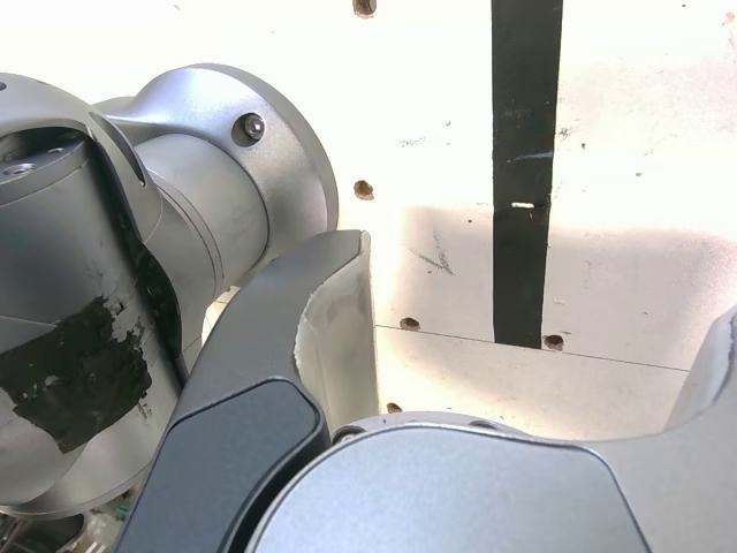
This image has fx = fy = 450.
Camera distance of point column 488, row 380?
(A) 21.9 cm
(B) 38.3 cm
A
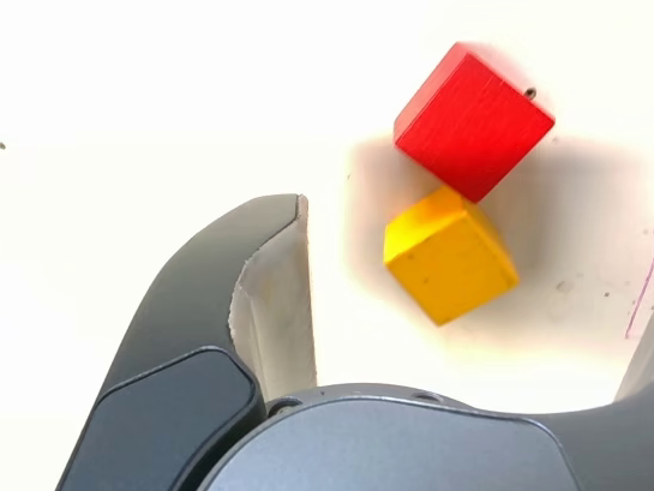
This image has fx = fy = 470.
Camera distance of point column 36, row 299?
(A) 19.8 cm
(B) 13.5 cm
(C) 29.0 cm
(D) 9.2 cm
C
